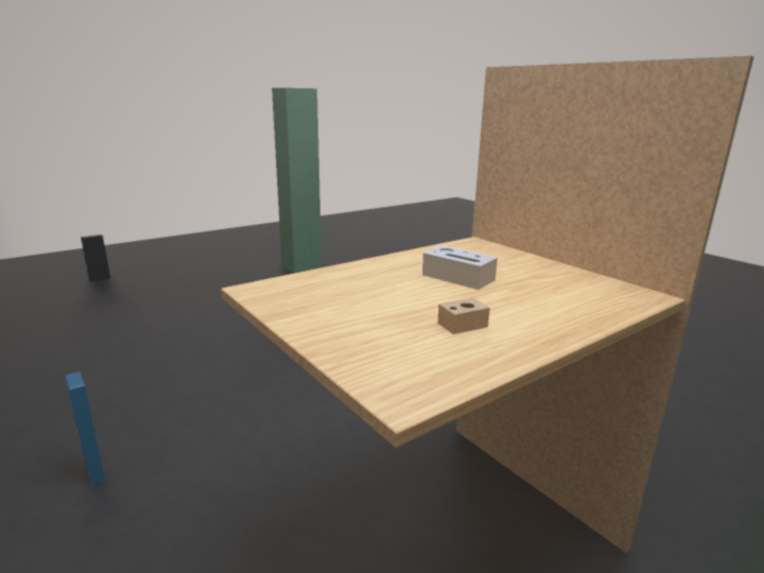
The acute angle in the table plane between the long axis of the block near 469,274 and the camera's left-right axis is 38 deg.
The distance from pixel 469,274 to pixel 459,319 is 11.6 inches.
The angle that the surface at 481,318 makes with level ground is 90 deg.
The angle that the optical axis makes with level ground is 21 deg.
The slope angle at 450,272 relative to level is 90 deg.
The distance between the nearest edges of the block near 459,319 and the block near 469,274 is 7.1 inches.
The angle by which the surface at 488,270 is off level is 89 deg.
